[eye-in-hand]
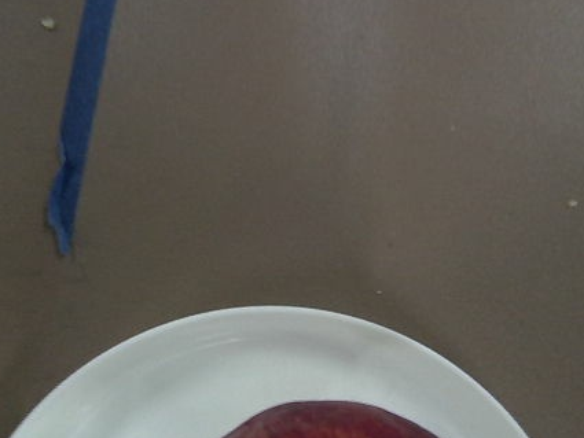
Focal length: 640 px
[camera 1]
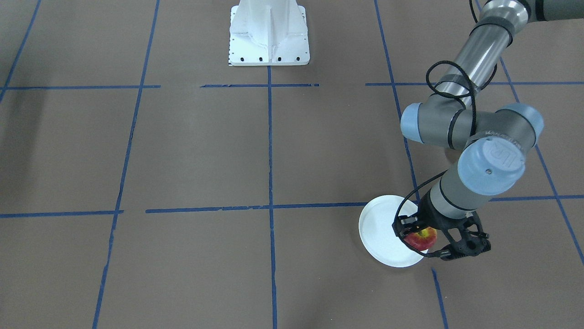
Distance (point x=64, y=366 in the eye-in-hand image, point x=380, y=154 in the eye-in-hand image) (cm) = 12.4
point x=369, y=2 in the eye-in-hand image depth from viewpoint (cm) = 21.7
